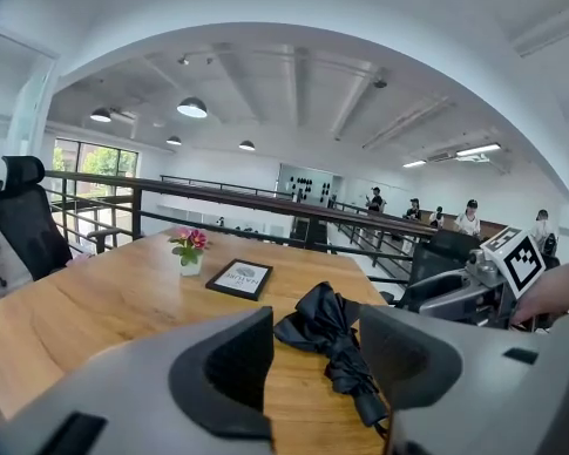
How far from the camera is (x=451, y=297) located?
155mm

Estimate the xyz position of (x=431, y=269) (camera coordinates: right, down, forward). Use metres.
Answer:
(0.910, 0.278, 0.872)

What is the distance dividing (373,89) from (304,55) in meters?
1.695

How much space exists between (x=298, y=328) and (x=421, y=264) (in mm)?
1042

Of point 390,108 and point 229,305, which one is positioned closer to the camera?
point 229,305

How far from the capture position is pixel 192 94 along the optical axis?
4031 mm

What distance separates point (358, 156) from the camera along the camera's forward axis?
16.275 ft

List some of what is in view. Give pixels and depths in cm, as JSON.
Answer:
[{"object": "umbrella", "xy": [336, 345], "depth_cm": 27.6}]

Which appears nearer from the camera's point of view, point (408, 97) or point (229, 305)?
point (229, 305)

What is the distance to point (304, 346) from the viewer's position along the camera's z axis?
28.9 cm

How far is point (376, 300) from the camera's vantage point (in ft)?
1.690

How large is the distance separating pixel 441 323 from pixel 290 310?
0.427 metres

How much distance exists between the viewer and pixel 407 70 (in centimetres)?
83.5

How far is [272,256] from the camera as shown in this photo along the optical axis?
2.595ft

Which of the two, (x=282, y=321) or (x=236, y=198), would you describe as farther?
(x=236, y=198)

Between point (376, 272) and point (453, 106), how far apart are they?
346.7 cm

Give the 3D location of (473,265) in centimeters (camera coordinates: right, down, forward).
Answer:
(27.9, 6.3, 17.4)

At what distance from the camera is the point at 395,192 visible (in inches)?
189.67
